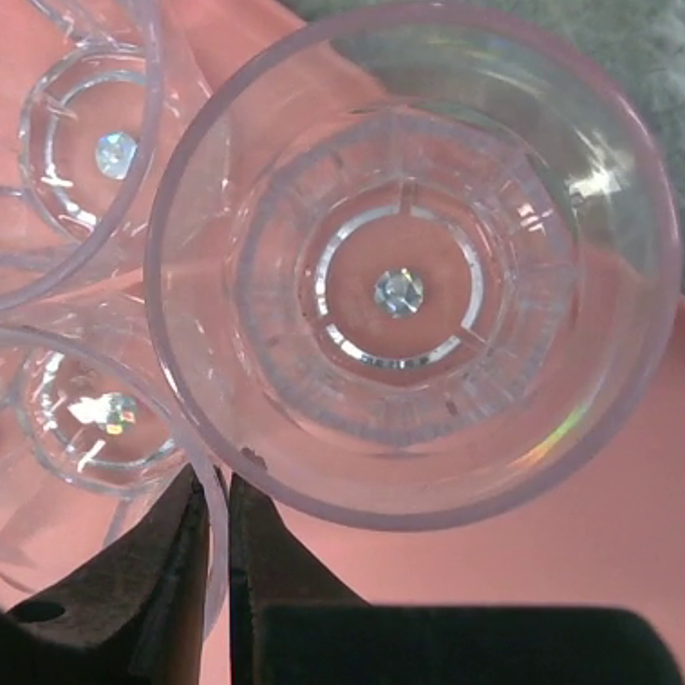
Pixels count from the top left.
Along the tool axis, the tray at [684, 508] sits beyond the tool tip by 20 millimeters.
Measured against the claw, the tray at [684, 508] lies right.
